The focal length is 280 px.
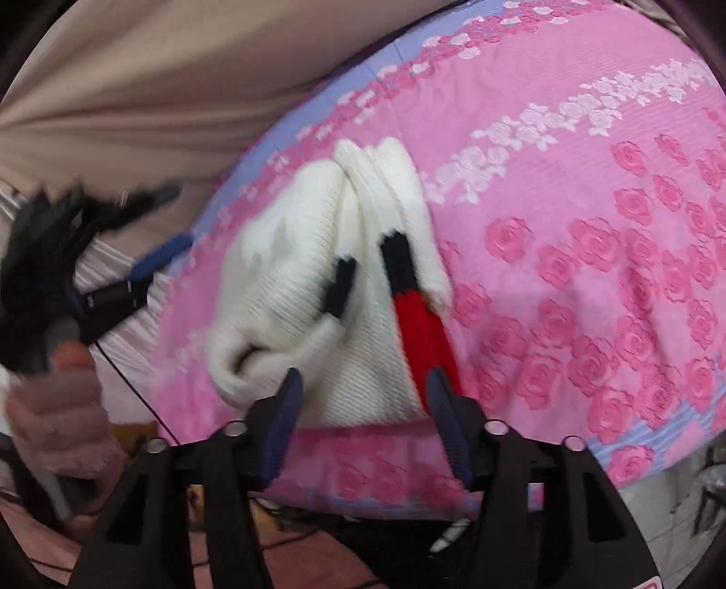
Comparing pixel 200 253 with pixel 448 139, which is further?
pixel 200 253

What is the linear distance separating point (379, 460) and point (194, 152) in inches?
33.38

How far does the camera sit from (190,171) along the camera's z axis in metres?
0.65

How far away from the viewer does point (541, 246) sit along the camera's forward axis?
0.525ft

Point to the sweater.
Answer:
(318, 272)

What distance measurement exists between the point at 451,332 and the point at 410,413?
6.1 centimetres

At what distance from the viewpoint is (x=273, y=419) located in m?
0.08

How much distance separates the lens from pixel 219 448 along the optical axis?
6.4 centimetres

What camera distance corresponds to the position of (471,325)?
17.8cm

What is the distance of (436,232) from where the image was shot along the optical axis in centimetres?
21.5

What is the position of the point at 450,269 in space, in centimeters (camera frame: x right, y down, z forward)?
(6.3, -2.5, 20.0)

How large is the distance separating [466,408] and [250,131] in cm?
80.1

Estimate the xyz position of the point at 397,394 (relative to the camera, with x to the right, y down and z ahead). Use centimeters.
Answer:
(2.0, 5.5, 16.4)

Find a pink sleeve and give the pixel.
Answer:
[38,548]

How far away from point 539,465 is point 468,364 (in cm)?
11.3

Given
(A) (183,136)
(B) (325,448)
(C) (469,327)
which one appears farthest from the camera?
(A) (183,136)

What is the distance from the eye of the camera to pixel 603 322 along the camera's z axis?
0.12 m

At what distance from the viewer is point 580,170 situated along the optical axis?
147mm

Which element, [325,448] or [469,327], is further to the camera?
[325,448]
